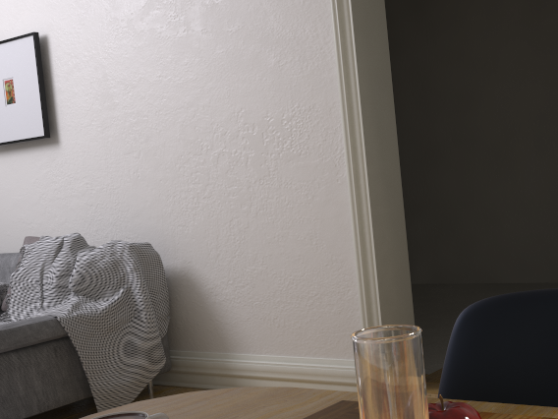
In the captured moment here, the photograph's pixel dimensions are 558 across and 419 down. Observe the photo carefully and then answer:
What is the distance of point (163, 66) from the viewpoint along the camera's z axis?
4.36 meters

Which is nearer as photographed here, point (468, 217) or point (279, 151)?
point (279, 151)

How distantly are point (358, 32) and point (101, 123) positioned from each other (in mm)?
1655

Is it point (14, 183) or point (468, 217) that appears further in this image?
point (468, 217)

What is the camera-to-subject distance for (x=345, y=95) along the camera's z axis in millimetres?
3659

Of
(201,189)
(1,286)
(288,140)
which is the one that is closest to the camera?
(288,140)

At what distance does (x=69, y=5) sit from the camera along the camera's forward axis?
4.77 m

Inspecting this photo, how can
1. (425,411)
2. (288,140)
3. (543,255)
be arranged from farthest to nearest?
(543,255), (288,140), (425,411)

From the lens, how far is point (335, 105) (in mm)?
3728

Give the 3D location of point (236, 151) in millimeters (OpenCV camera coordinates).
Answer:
(-197, -269, 4108)

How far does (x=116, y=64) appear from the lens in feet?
15.0

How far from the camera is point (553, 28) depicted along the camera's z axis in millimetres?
6483

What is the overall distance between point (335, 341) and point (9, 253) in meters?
2.01

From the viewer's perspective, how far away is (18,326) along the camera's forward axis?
3.72 m

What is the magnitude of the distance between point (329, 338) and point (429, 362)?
2.64 ft

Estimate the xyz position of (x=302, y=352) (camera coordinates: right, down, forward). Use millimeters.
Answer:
(107, 651, 3965)

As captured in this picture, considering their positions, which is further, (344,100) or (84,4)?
(84,4)

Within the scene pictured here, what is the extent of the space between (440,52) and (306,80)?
359 centimetres

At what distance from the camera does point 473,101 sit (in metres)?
6.96

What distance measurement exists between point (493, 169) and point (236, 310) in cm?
341

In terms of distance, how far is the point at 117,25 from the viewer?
14.9ft

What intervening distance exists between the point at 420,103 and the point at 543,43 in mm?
1169

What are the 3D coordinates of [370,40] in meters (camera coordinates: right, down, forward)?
(0.40, -0.72, 3.73)
